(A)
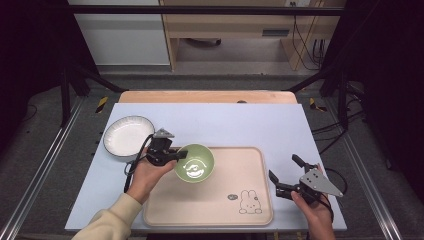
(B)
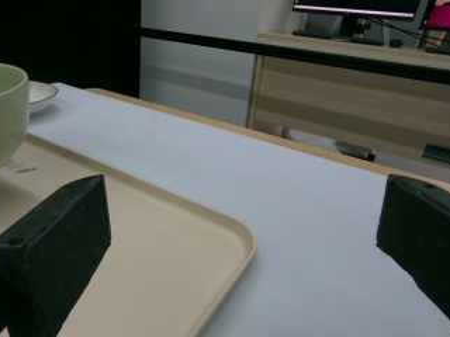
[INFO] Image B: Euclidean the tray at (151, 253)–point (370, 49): 45.8 inches
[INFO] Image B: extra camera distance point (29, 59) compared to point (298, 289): 33.1 inches
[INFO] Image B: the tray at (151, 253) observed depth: 8.8 inches
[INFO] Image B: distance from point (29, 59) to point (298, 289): 47.8 inches
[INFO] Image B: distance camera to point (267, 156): 16.3 inches
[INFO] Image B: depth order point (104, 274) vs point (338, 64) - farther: point (338, 64)
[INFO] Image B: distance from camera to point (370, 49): 43.6 inches
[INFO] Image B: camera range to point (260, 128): 63.0 inches
